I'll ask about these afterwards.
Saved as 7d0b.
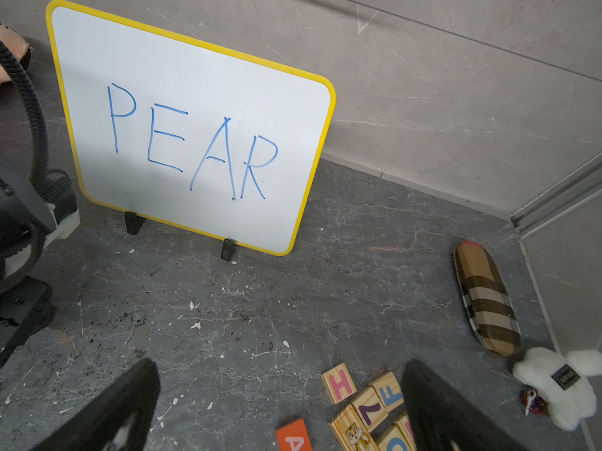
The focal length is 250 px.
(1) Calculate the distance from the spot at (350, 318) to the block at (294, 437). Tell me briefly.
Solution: Looks like 147 millimetres.
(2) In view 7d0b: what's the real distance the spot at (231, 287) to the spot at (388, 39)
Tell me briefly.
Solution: Approximately 408 millimetres.
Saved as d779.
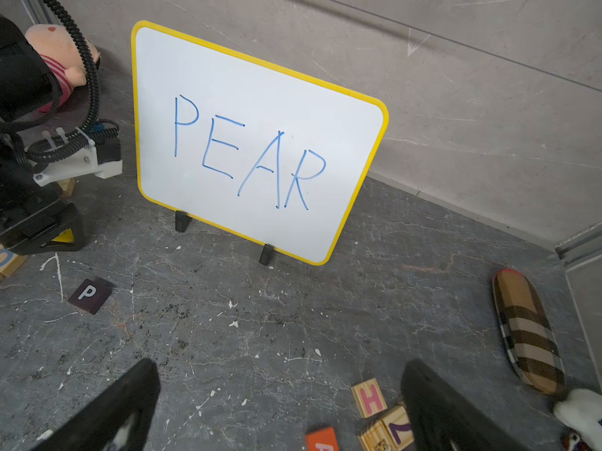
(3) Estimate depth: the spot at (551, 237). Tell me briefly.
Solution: 546 millimetres from the camera.
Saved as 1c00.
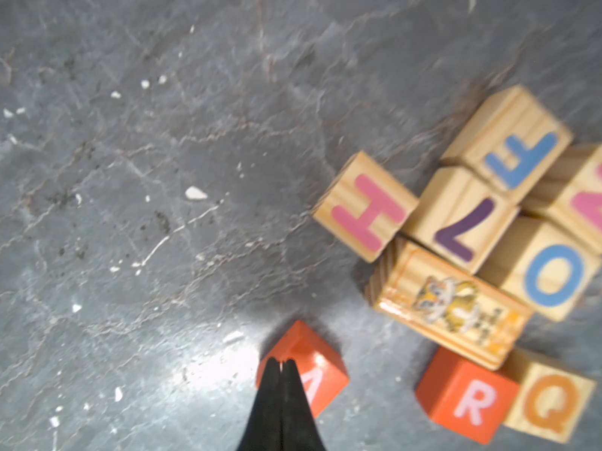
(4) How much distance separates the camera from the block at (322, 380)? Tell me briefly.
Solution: About 108 millimetres from the camera.
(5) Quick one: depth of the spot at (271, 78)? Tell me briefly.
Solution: It's 105 millimetres away.
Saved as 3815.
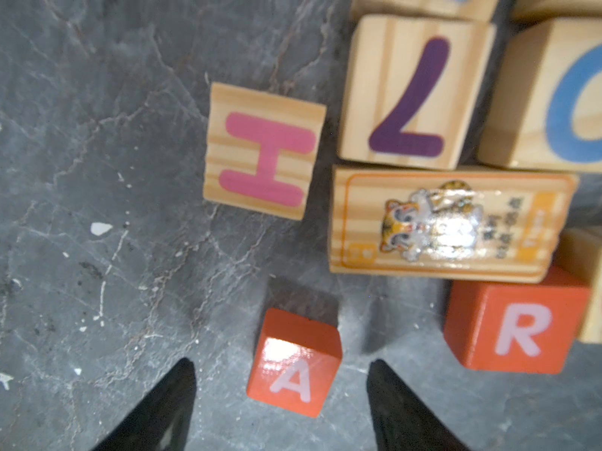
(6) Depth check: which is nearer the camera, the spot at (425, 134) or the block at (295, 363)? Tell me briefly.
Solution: The spot at (425, 134) sits closer.
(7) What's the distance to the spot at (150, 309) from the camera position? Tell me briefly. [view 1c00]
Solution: Depth: 115 millimetres.
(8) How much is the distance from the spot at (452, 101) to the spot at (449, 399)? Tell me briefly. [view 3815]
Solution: They're about 111 millimetres apart.
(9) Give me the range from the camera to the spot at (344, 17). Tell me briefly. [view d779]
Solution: Looks like 388 millimetres.
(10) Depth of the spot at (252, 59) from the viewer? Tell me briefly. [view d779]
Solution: The depth is 267 millimetres.
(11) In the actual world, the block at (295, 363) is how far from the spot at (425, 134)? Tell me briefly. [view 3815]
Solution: I get 78 millimetres.
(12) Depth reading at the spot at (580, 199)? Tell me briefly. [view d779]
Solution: The spot at (580, 199) sits about 479 millimetres away.
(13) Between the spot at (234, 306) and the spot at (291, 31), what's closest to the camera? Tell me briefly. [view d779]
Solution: the spot at (234, 306)
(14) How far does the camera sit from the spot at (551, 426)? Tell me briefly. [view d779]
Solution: It's about 339 millimetres away.
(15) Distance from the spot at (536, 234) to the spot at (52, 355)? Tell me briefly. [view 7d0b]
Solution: Around 811 millimetres.
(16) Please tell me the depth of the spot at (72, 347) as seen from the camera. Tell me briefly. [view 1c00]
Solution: Close to 115 millimetres.
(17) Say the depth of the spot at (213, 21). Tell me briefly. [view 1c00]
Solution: Roughly 101 millimetres from the viewpoint.
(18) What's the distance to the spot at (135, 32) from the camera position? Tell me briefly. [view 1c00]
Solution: It's 99 millimetres away.
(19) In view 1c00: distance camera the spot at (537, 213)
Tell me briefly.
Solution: 111 millimetres from the camera.
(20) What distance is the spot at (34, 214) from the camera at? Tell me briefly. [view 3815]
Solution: 92 millimetres or so.
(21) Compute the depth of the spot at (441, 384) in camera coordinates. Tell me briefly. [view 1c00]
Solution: 116 millimetres or so.
